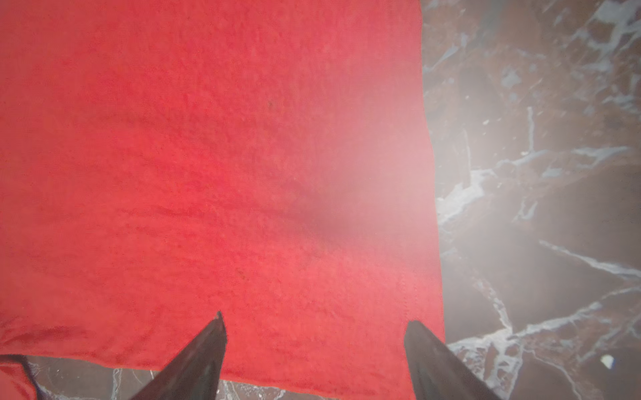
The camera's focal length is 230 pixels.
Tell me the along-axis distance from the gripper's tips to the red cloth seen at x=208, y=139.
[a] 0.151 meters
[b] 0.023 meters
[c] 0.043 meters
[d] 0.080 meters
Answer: [d]
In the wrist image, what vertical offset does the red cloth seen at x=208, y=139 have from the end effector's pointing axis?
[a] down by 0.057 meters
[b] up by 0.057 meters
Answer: [b]
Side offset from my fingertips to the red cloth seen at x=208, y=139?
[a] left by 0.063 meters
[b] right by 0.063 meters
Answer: [a]
